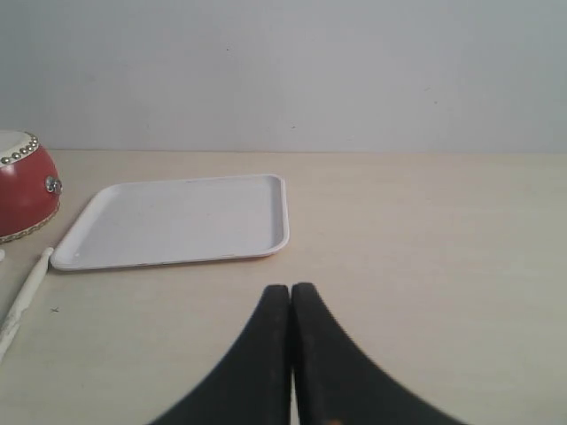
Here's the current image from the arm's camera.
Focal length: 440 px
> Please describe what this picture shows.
A dark gripper points over a light wood-coloured table holding a shallow white tray, a red drum-like object with metal studs and a pale stick, with a plain pale wall behind.
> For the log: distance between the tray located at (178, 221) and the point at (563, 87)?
~54.8 cm
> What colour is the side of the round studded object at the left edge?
Its side is red.
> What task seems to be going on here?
Possibly picking up or moving tabletop objects
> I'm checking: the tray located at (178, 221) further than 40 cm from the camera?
yes
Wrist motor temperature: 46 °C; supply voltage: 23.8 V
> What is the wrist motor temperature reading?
46 °C
